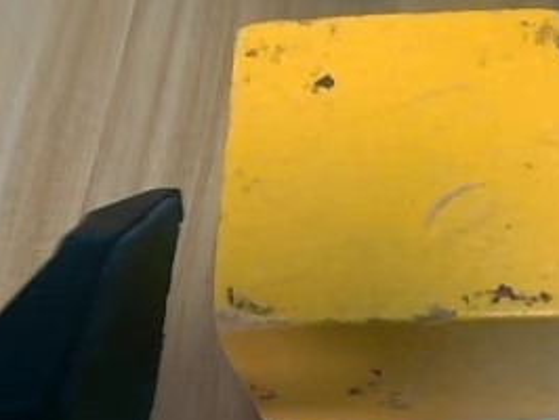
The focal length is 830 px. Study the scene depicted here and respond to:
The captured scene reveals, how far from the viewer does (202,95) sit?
24.4 cm

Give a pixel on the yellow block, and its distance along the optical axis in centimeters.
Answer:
[419, 183], 8.5 centimeters

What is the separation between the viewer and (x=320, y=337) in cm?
8.4

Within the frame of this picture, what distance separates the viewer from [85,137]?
24.3 cm

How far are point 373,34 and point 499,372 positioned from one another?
41 mm

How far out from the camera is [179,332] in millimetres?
209

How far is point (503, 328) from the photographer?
8.3 cm

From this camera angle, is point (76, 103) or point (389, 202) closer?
point (389, 202)

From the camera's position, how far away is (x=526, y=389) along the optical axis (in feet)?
0.32

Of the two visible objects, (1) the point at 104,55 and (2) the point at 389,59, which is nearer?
(2) the point at 389,59

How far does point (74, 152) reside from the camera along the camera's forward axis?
0.24m

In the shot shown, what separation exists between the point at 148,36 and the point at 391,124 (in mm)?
182

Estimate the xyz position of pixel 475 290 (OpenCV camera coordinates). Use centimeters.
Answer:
(1.9, 0.8, 8.1)

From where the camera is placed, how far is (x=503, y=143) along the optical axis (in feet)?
0.28

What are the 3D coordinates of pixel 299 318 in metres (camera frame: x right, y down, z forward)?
(0.002, 0.010, 0.081)

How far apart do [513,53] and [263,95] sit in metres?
0.03
